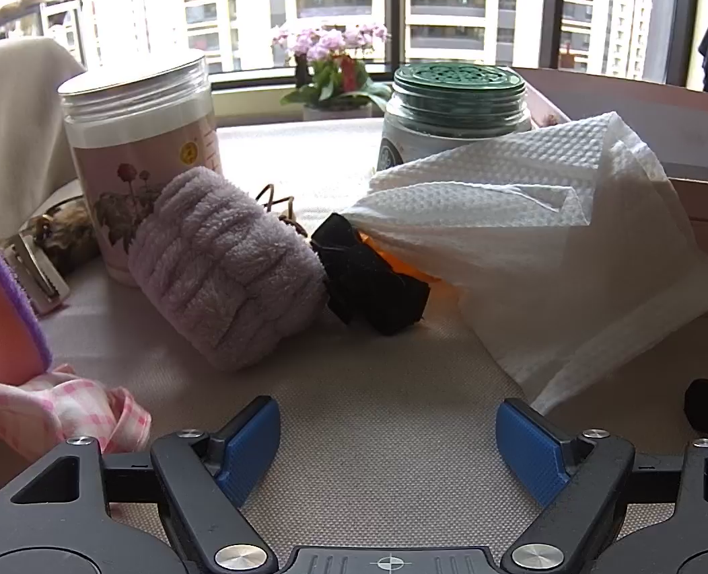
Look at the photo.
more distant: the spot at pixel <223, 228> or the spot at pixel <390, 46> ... The spot at pixel <390, 46>.
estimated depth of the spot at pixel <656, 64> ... 195 cm.
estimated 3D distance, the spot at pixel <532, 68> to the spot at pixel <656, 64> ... 230 cm.
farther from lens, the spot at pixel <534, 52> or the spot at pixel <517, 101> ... The spot at pixel <534, 52>.
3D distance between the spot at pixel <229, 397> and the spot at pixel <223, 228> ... 6 cm.
